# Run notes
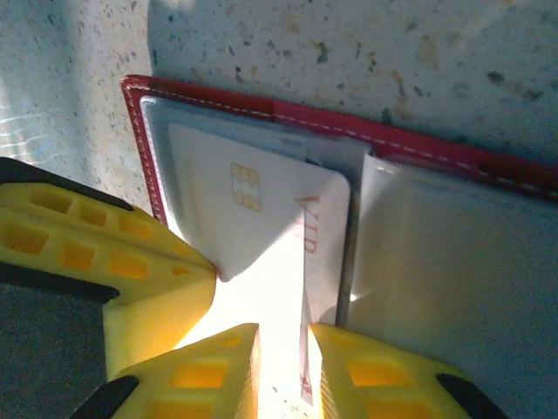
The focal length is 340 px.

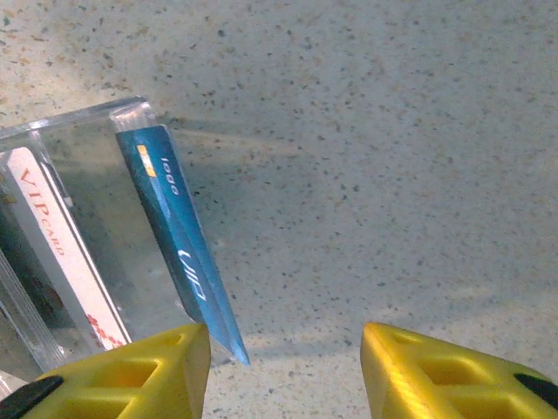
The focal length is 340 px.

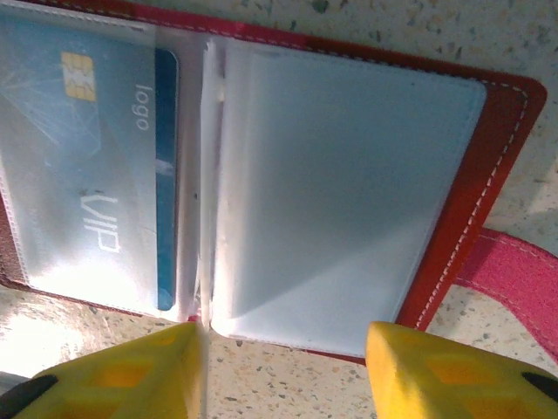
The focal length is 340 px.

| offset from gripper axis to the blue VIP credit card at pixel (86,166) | Left: 0.058 meters and up: 0.041 meters |
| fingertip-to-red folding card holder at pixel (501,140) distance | 0.076 meters |
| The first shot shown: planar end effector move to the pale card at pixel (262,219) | Left: 0.006 meters and up: 0.033 meters |
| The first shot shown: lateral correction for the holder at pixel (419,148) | Right: 0.022 meters |
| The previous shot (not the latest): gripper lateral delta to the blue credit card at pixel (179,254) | Left: 0.040 meters |
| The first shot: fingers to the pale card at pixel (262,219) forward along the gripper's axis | 0.008 meters |
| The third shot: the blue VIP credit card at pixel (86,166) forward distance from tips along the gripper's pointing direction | 0.026 meters |
